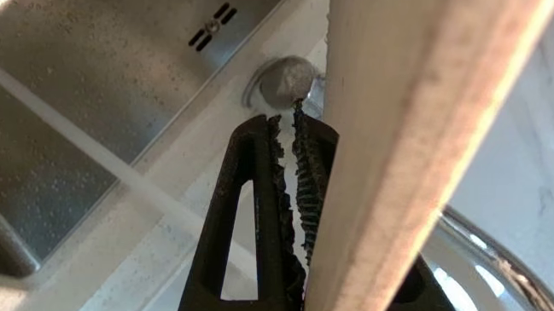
**Question:** Which is closer to the camera if you compare the surface at x=80, y=58 and the surface at x=523, y=205?
**Answer:** surface at x=80, y=58

**Question:** Depth of the surface at x=27, y=63 from the viewer? Measure in centimeters. Number only.
**Answer:** 42.8

**Question:** What's the z-distance of the surface at x=62, y=141 from the camera? Measure in centimeters. Number only.
**Answer:** 41.9

**Question:** Depth estimate for the surface at x=28, y=189, please. Measure in centimeters. Number only.
**Answer:** 41.7

